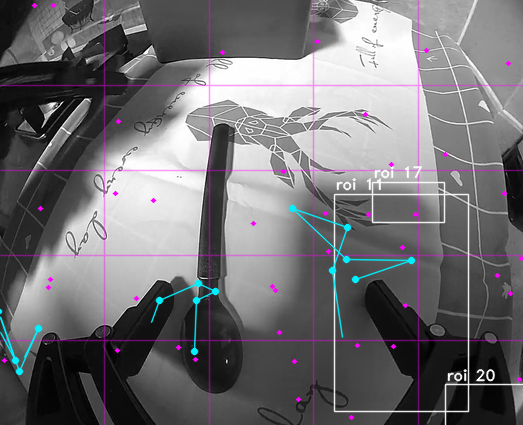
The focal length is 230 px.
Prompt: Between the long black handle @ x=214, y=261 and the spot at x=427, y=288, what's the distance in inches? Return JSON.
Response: {"estimate_in": 5.0}

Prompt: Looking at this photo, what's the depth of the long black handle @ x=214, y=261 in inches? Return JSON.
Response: {"estimate_in": 4.5}

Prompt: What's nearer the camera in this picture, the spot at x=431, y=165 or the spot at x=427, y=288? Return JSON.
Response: {"estimate": "spot at x=427, y=288"}

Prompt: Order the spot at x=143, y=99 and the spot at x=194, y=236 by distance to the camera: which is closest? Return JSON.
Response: {"estimate": "spot at x=194, y=236"}

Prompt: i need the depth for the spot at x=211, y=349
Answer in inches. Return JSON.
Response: {"estimate_in": 3.7}

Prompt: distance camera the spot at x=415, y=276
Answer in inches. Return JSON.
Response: {"estimate_in": 4.3}

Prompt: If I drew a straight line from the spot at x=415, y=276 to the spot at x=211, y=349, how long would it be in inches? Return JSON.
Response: {"estimate_in": 4.7}

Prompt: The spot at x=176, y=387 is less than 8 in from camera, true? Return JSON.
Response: {"estimate": true}

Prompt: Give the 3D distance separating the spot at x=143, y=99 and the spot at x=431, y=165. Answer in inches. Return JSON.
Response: {"estimate_in": 10.7}

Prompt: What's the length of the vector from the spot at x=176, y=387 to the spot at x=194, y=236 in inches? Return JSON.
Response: {"estimate_in": 3.5}

